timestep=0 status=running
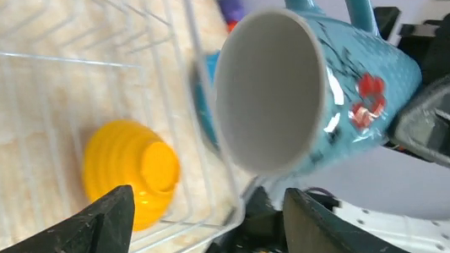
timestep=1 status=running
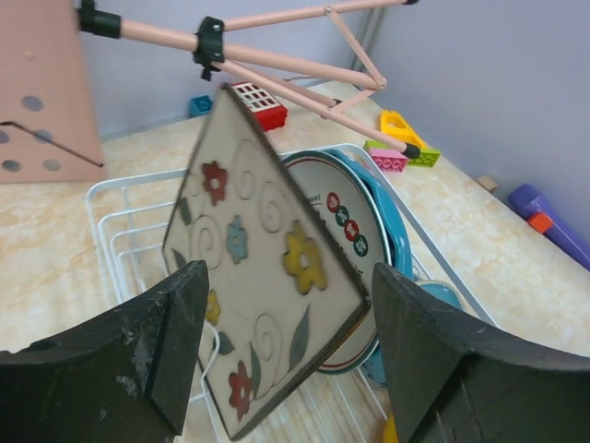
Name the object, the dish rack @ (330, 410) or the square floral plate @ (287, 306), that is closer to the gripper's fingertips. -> The square floral plate.
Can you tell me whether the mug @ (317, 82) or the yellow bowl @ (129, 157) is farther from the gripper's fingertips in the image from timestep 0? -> The yellow bowl.
